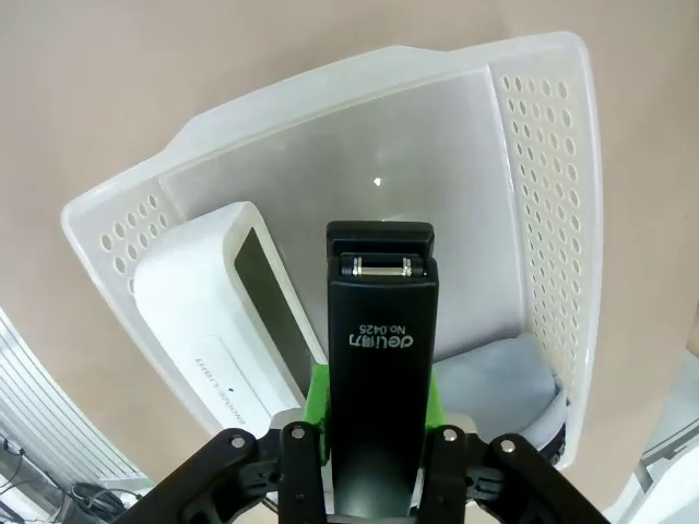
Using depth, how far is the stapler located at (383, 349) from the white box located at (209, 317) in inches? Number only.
3.6

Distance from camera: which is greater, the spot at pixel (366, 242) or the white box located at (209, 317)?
white box located at (209, 317)

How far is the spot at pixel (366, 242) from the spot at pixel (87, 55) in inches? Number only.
8.2

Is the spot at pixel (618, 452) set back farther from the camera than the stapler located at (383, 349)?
Yes

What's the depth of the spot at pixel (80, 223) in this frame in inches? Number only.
5.4

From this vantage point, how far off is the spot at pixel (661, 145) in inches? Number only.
7.5

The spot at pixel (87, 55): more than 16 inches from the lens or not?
No

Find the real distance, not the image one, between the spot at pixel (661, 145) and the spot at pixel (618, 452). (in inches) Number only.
13.4

